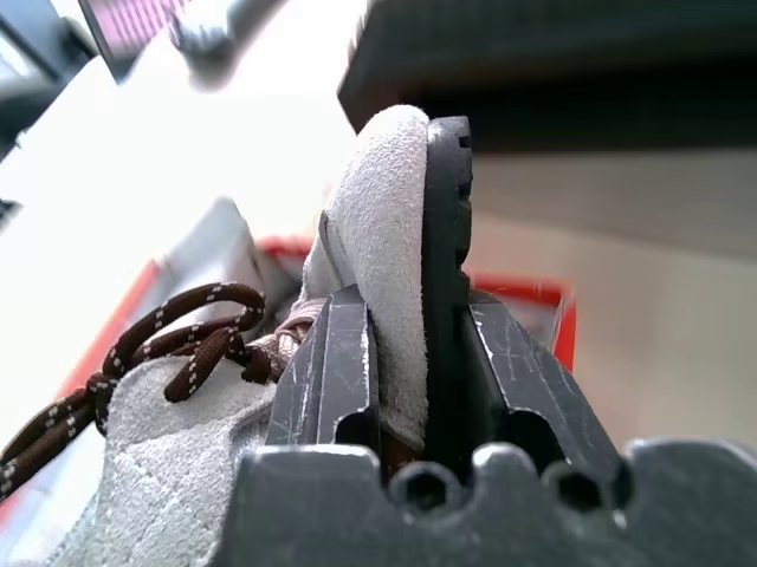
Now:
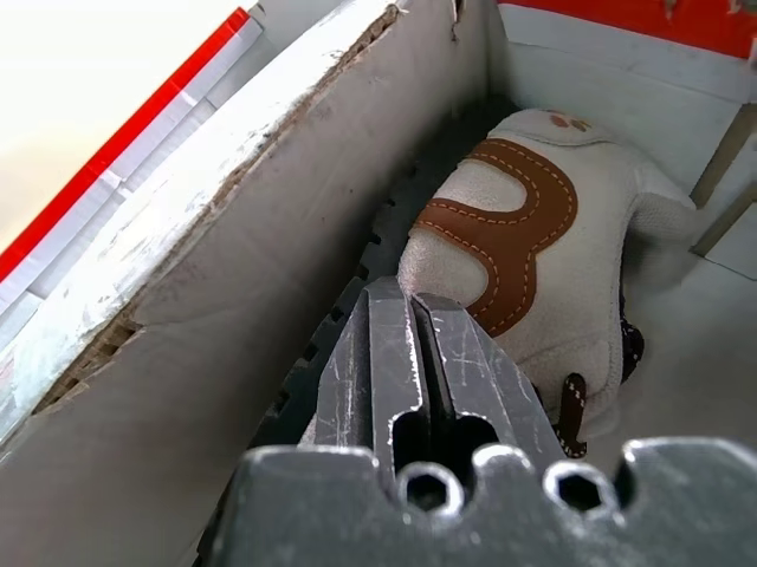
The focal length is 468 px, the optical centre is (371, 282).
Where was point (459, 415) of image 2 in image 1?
on the gripper
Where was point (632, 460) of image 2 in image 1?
on the gripper
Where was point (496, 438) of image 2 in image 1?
on the gripper
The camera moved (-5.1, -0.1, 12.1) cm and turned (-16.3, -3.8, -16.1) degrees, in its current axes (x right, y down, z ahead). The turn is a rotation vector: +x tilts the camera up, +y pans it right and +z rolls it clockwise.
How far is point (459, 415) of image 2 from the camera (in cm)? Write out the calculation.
In image 1: it moves with the camera, so can't triangulate
Estimated depth ≈ 6.3 cm
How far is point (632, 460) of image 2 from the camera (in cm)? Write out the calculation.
In image 1: it moves with the camera, so can't triangulate
Estimated depth ≈ 5.0 cm
